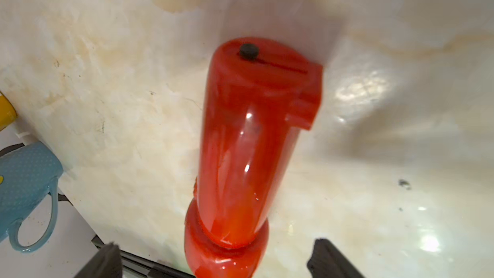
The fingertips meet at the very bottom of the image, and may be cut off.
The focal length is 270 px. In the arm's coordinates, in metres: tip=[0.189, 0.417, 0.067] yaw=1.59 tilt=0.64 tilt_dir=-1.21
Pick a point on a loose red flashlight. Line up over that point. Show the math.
Loose red flashlight: pixel (246, 157)
Where the gripper would land: (237, 232)
Gap right in the picture ≈ 0.000 m
Gap up in the picture ≈ 0.035 m
Picture right, in the arm's axes = (cos(yaw), sin(yaw)) = (cos(1.59), sin(1.59)) = (-0.019, 1.000)
Picture up, in the arm's axes = (-sin(yaw), cos(yaw)) = (-1.000, -0.019)
Move = gap right · picture right + gap up · picture up = 0.000 · (-0.019, 1.000) + 0.035 · (-1.000, -0.019) = (-0.035, -0.001) m
Goal = tip + move = (0.189, 0.417) + (-0.035, -0.001) = (0.154, 0.416) m
Length of the move = √((-0.035)² + (-0.001)²) = 0.035 m
Lined up before the move (within 0.02 m)? 0.035 ≥ 0.02, so no
